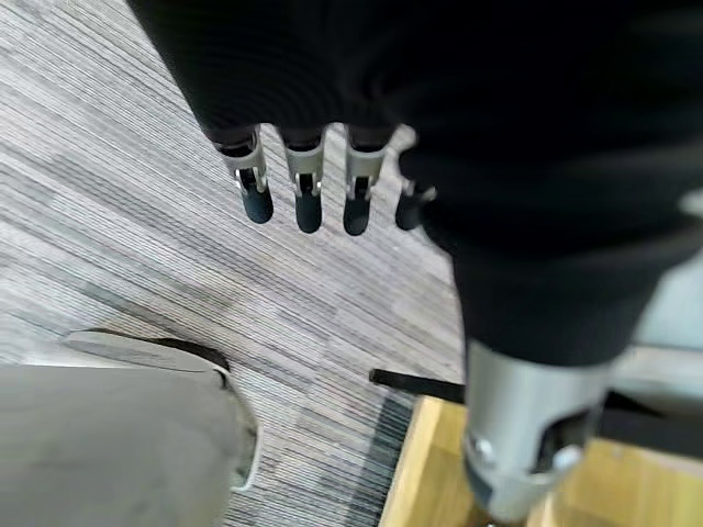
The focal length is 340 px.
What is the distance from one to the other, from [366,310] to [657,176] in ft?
1.660

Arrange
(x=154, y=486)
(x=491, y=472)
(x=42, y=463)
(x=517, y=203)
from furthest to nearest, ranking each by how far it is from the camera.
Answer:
(x=154, y=486) > (x=42, y=463) > (x=491, y=472) > (x=517, y=203)

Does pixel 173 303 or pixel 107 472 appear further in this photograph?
pixel 173 303

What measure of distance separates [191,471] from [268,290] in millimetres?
340

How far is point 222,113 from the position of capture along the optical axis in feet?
0.233

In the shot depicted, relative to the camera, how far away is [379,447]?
20.68 inches

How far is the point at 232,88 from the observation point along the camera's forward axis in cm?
6.3

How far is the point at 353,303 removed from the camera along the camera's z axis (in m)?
0.528

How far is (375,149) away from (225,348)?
397 millimetres

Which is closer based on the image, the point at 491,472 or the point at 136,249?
the point at 491,472

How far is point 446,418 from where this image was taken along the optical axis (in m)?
0.453

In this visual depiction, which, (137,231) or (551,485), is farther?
(137,231)

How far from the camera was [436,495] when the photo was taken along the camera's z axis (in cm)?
43.4

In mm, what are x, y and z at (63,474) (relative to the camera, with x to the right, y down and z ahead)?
(-92, 59, 106)

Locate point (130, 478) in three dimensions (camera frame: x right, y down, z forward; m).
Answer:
(-0.081, 0.069, 0.122)

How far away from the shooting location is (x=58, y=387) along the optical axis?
150 millimetres

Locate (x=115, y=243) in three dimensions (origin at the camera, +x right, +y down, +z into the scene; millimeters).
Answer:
(-286, -48, 405)

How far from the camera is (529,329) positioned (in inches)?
1.98

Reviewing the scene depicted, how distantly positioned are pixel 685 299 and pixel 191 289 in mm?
616

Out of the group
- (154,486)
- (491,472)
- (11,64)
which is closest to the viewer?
(491,472)

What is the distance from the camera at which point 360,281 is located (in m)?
0.538

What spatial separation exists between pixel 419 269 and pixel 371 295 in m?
0.105

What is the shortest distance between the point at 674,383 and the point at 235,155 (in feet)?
1.842
